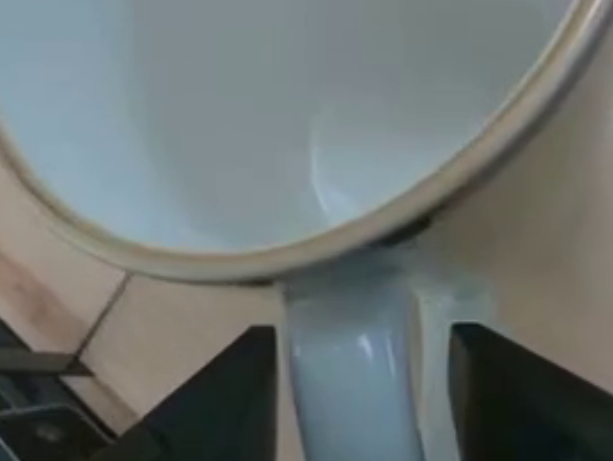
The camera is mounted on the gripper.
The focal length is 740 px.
pixel (137, 434) or pixel (42, 272) nearer to camera
Answer: pixel (137, 434)
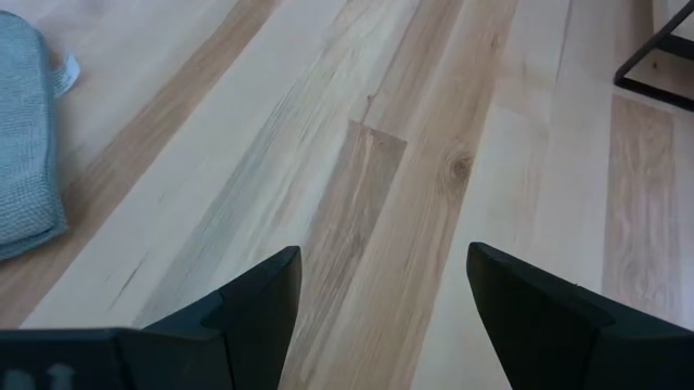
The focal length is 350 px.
pixel (159, 96) or pixel (162, 259) nearer to camera
Answer: pixel (162, 259)
